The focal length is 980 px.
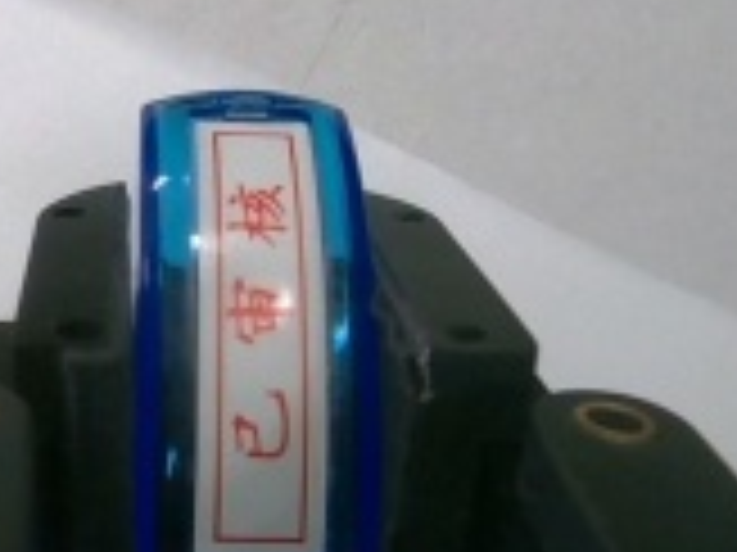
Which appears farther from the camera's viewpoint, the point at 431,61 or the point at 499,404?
the point at 431,61

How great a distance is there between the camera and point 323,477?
9.2cm

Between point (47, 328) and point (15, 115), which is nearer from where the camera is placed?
point (47, 328)

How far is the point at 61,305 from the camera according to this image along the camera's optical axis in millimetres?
88

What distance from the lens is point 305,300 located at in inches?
3.67

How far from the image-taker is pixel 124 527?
87 mm

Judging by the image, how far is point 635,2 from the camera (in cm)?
17.6

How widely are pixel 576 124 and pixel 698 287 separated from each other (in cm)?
3.1

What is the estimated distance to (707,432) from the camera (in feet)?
0.48

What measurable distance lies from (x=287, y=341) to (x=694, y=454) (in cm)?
3.5

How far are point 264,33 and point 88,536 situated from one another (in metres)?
0.09

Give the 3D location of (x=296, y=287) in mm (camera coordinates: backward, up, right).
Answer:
(-93, -1, -7)

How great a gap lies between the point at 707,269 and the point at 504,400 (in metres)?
0.08

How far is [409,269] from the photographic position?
0.324 feet

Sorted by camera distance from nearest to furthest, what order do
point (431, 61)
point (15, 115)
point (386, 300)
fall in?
1. point (386, 300)
2. point (15, 115)
3. point (431, 61)

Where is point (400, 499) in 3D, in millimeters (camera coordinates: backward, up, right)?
(-89, -20, 3)

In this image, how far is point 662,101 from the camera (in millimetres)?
169

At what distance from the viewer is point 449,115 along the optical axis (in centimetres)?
15.8

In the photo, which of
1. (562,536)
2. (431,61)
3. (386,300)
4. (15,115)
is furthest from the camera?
(431,61)

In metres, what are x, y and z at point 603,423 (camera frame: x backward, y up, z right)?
(-0.085, -0.012, 0.019)

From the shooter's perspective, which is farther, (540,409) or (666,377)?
(666,377)

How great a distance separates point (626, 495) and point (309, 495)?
0.03 m
